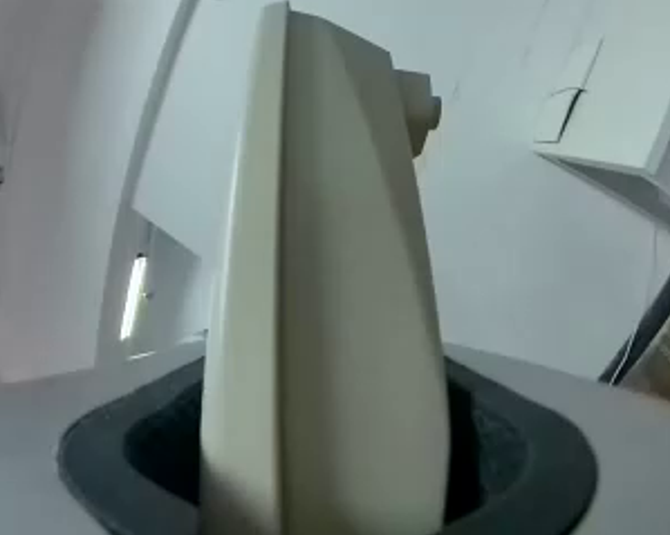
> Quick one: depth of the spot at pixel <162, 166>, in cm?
139.3 cm.
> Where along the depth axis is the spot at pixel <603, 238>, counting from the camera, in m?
0.967 m.
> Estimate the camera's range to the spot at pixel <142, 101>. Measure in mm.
1234 mm.
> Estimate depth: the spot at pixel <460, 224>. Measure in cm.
110.3 cm.
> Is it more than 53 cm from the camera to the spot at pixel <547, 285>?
Yep.
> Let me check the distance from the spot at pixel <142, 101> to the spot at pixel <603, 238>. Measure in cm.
188.7 cm.
